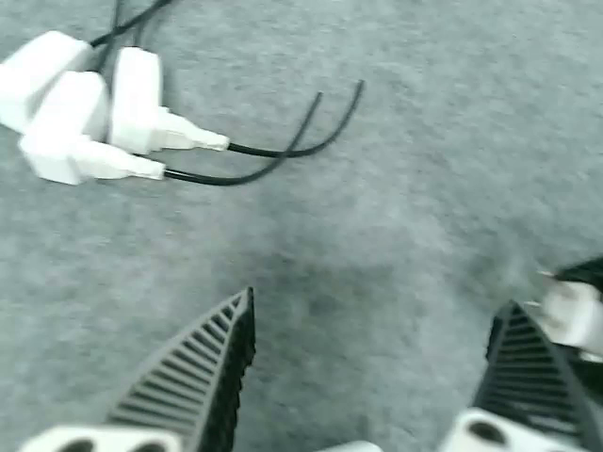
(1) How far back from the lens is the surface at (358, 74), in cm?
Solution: 21
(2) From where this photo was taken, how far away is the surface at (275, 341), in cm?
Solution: 18
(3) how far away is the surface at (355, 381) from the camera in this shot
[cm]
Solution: 19
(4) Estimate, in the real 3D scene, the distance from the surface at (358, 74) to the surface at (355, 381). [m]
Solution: 0.15
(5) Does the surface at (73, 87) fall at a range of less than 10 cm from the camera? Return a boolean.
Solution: False
